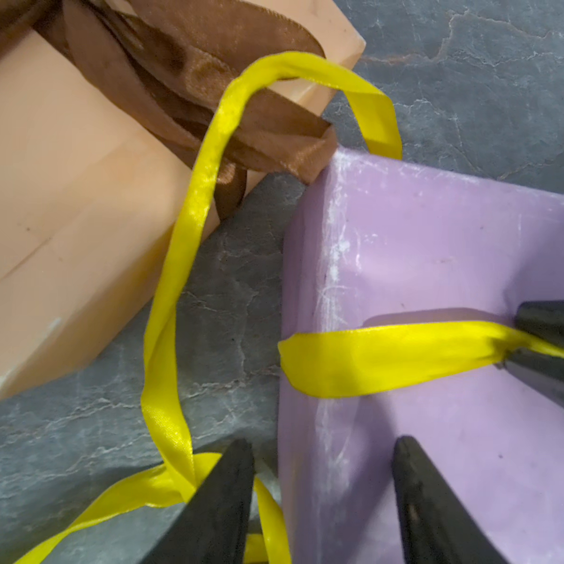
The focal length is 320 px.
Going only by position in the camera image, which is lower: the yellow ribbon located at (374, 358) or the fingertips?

The fingertips.

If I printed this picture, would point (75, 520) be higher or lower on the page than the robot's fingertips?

Lower.

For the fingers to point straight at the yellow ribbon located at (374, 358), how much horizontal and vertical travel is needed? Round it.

Right: 2 centimeters / up: 3 centimeters.

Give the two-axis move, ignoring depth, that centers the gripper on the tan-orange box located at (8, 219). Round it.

Left: 8 centimeters / up: 6 centimeters.

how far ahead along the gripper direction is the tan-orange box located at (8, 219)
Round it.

Around 2 centimeters.

